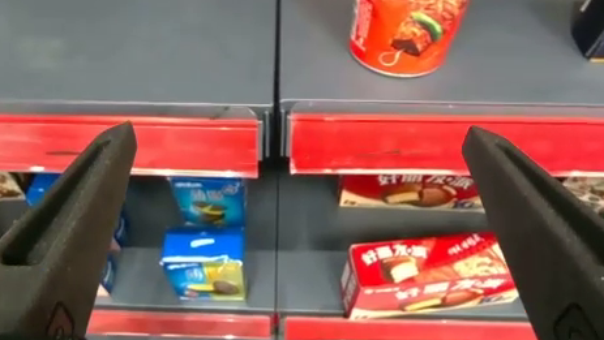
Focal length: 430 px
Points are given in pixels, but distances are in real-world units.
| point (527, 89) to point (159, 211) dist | 49.2 centimeters |
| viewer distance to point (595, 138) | 26.2 centimeters |
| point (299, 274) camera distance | 58.0 centimeters |
